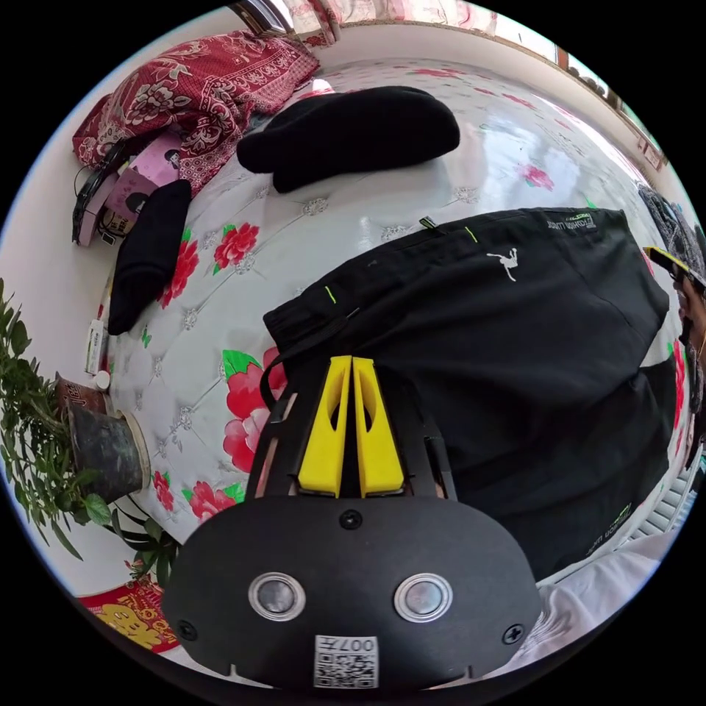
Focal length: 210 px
Relative to the camera, is pixel column 251, row 350 nearer than pixel column 241, row 191?

yes

Find which of pixel column 452, row 222 and pixel column 291, row 234 lies farther from the camera.

pixel column 291, row 234

depth from camera for pixel column 281, row 296

about 19.6 centimetres

Given pixel column 492, row 245 and pixel column 359, row 188, return the one farther from the camera.

pixel column 359, row 188

Please determine how far apart pixel column 291, row 234 and pixel column 251, row 350 are.

about 13.9 centimetres

